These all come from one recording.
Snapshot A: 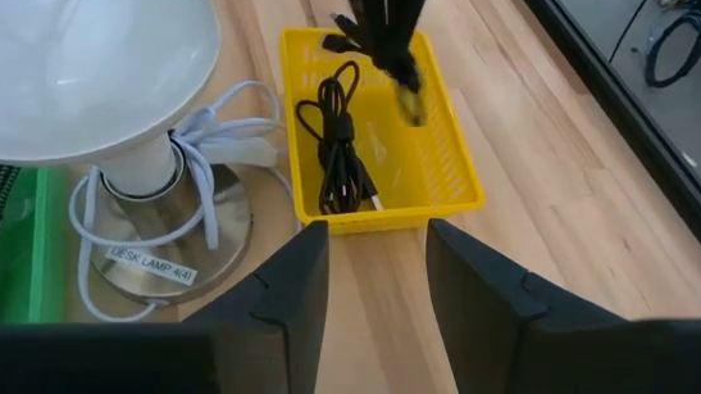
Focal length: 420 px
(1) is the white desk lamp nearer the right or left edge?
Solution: left
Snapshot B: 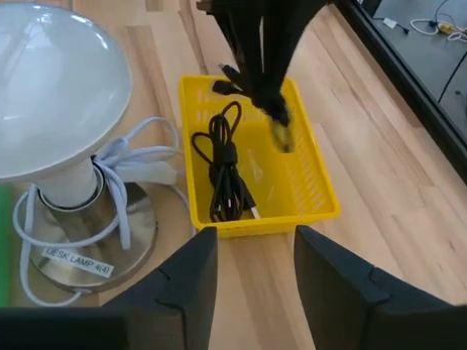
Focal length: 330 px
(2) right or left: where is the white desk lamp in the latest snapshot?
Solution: left
